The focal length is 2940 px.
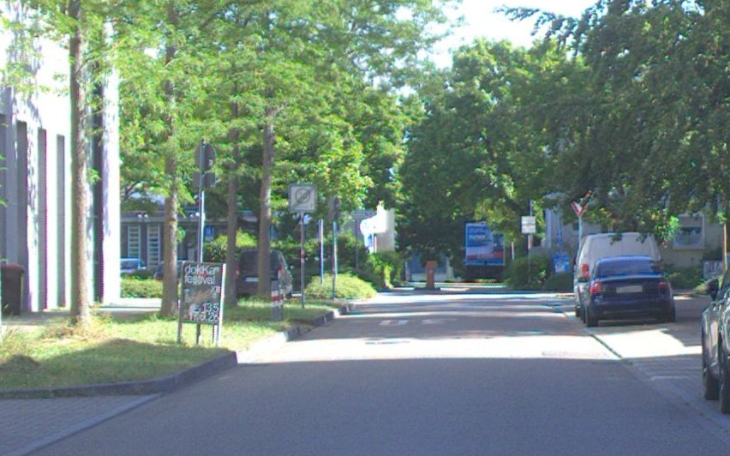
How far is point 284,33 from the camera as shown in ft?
206

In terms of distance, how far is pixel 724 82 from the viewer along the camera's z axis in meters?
54.9

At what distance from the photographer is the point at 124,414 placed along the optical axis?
27773mm

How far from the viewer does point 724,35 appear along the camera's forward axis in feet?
182

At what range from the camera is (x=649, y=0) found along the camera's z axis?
58865 millimetres
